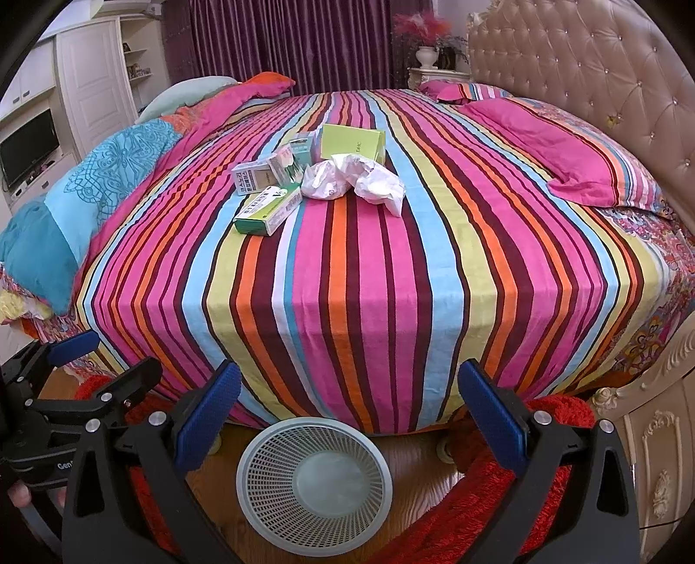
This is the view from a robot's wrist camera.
how far away is the green box at <268, 209> from the camera in this shot
=> I'd say 29.8 cm.
Which of the lime-green flat box at <353, 142> and the surface at <519, 339> is at the greater distance from the camera?
=> The lime-green flat box at <353, 142>, by depth.
What's the depth to the surface at <226, 199>?
=> Somewhere near 38.6 cm.
what is distance of the surface at <314, 467> to the camera
=> 50.7 cm or so.
What's the straight distance from the surface at <149, 294> over to the lime-green flat box at <353, 142>?
=> My estimate is 34.8 cm.
